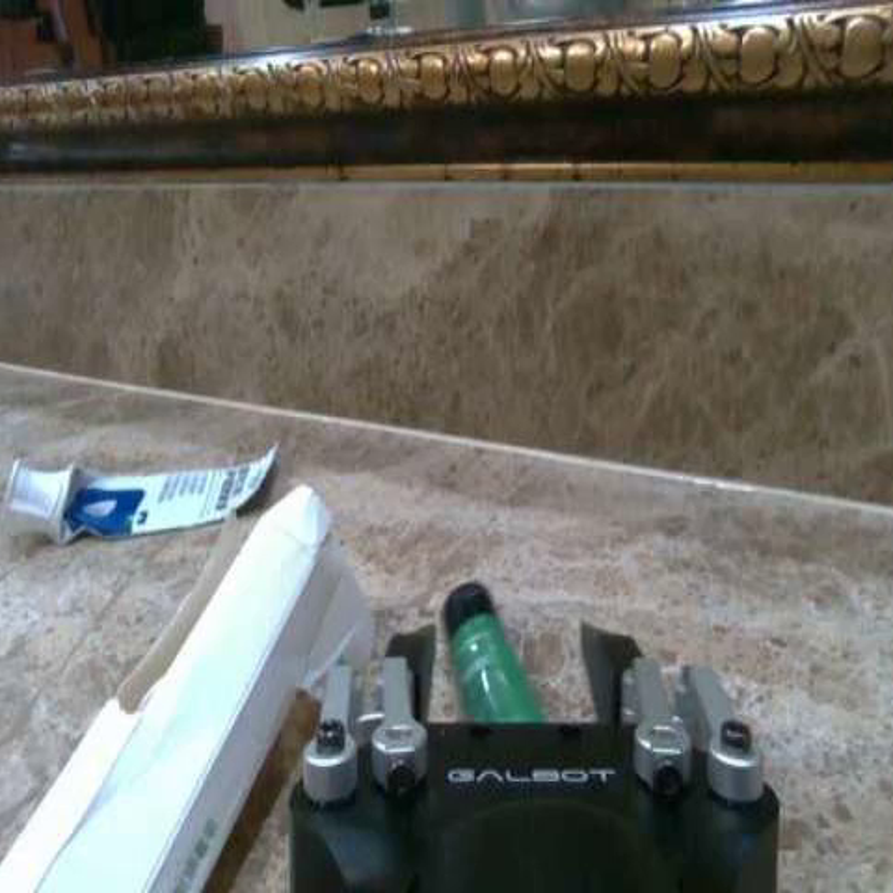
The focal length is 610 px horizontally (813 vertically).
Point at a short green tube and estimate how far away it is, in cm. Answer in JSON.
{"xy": [488, 666], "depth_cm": 23.2}
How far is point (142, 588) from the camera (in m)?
0.314
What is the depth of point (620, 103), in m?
0.292
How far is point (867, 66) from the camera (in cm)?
24.6
